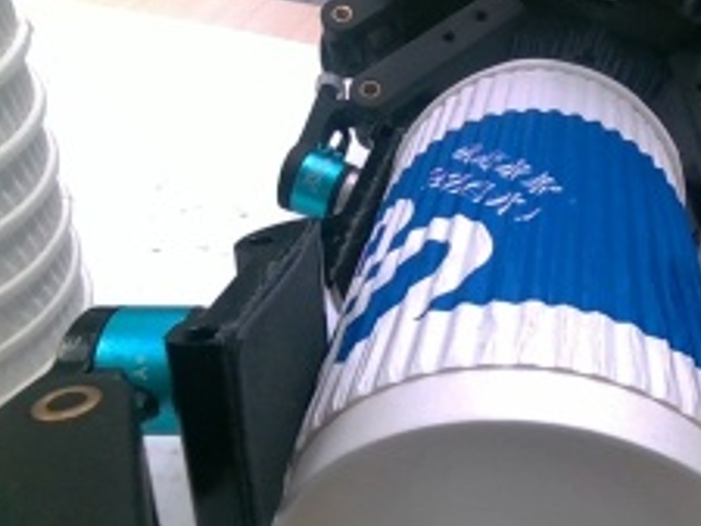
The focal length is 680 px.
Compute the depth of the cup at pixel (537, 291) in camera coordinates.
I'd estimate 76 millimetres.
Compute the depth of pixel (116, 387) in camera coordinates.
I'd estimate 74 millimetres.
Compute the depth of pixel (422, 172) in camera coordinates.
I'd estimate 108 millimetres.
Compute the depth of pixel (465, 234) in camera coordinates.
I'd estimate 87 millimetres.
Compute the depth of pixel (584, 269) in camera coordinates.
I'd estimate 78 millimetres.
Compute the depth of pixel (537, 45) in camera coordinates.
I'd estimate 157 millimetres.
